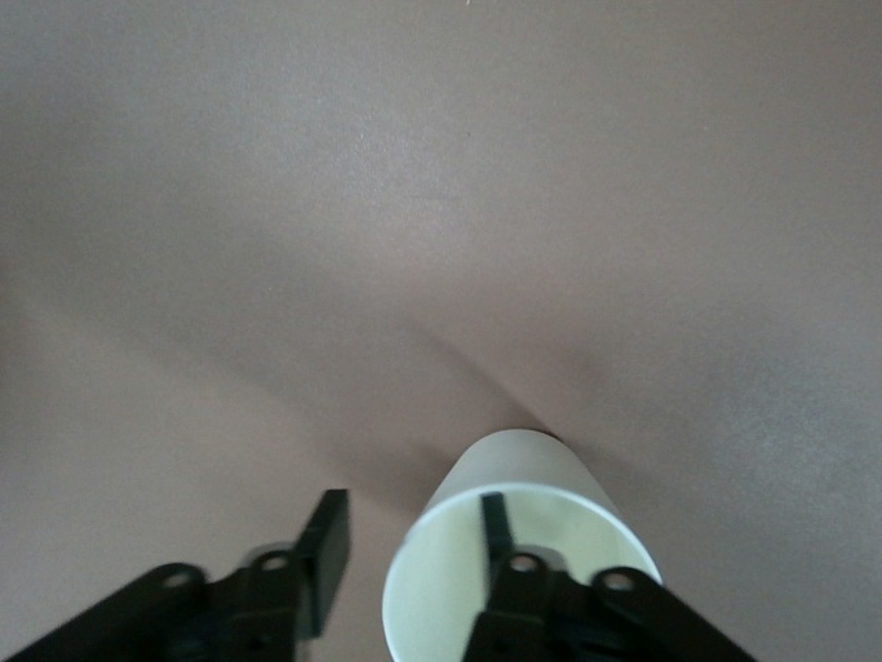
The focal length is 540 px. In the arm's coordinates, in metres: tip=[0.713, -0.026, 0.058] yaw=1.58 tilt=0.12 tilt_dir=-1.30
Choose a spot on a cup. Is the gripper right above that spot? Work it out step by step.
Cup: pixel (445, 579)
Going straight down, the gripper lands at: (411, 539)
Gap right in the image ≈ 0.008 m
Gap up in the image ≈ -0.026 m
Image right, in the arm's axes = (cos(yaw), sin(yaw)) = (cos(1.58), sin(1.58)) = (-0.009, 1.000)
Image up, in the arm's axes = (-sin(yaw), cos(yaw)) = (-1.000, -0.009)
Move = gap right × image right + gap up × image up = 0.008 × (-0.009, 1.000) + (-0.026) × (-1.000, -0.009) = (0.026, 0.008) m
Target = tip + move = (0.713, -0.026) + (0.026, 0.008) = (0.739, -0.018) m
Distance to move = √(0.026² + 0.008²) = 0.027 m
Lined up (within 0.02 m)? 0.027 ≥ 0.02, so no
